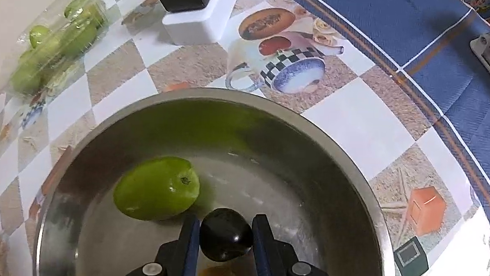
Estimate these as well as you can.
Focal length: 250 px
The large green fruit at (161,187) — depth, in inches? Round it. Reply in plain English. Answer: The large green fruit at (161,187) has a depth from the camera of 5 inches.
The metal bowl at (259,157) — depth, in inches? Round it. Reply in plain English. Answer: The metal bowl at (259,157) has a depth from the camera of 6 inches.
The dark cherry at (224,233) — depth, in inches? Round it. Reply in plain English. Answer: The dark cherry at (224,233) has a depth from the camera of 4 inches.
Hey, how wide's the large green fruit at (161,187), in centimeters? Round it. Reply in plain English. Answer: To fit around the large green fruit at (161,187), the fingers should spread 4 centimeters.
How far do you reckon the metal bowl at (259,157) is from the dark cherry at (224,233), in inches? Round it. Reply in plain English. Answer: The 3D distance between the metal bowl at (259,157) and the dark cherry at (224,233) comes to 2 inches.
